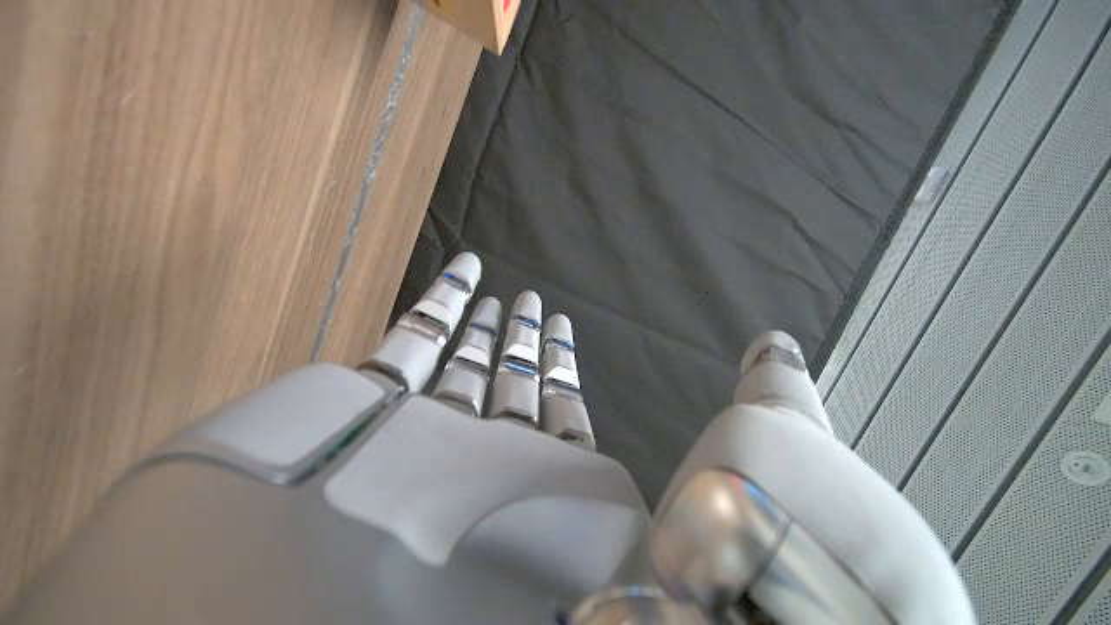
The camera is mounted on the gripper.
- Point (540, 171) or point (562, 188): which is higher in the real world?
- point (562, 188)
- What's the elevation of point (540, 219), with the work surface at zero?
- 170 millimeters
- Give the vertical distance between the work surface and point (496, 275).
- 138 millimeters
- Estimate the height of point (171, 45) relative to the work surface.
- 0 millimeters
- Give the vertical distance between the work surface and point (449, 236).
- 44 millimeters
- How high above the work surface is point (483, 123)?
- 35 millimeters
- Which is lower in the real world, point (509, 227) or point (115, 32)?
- point (115, 32)
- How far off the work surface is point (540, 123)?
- 115 millimeters
